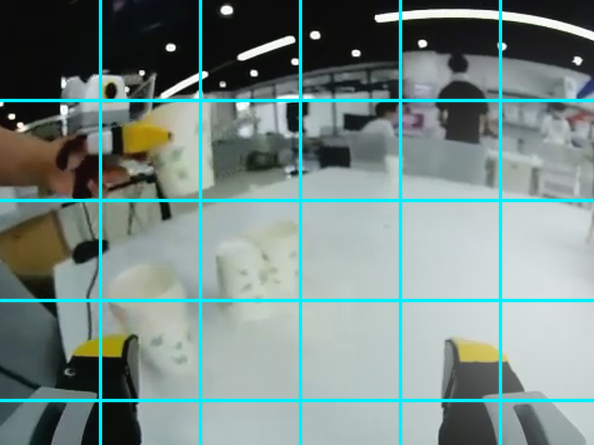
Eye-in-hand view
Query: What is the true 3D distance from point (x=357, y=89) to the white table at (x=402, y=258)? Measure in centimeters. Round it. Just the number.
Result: 543
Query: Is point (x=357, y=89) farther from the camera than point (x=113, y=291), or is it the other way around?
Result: point (x=357, y=89)
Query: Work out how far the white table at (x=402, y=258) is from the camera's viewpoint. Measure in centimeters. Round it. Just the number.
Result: 41
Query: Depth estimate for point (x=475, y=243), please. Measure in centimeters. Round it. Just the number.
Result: 44
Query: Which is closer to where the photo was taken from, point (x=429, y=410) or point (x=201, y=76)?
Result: point (x=429, y=410)
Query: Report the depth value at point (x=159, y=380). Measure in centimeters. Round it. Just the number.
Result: 20
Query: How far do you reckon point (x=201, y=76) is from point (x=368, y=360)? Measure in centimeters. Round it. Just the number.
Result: 629
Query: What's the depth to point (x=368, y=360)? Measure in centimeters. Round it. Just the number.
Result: 23
